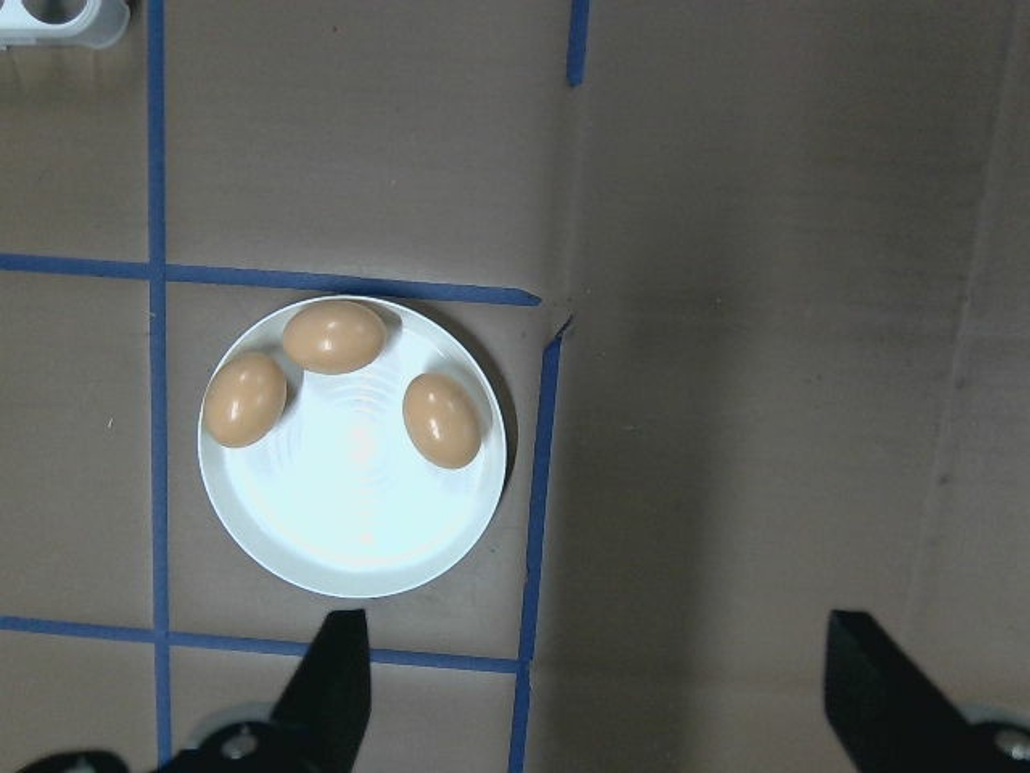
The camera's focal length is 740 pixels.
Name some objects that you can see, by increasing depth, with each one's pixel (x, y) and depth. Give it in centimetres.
brown egg: [330, 337]; 40.5 cm
brown egg: [440, 417]; 40.7 cm
brown egg: [247, 396]; 41.3 cm
white plate: [337, 500]; 45.4 cm

